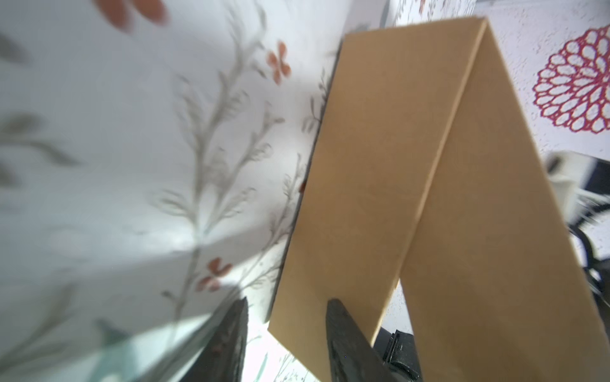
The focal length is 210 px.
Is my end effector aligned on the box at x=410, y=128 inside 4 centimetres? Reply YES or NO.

NO

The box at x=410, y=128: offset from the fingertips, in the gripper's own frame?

right 4.3 centimetres, up 7.1 centimetres, forward 1.6 centimetres

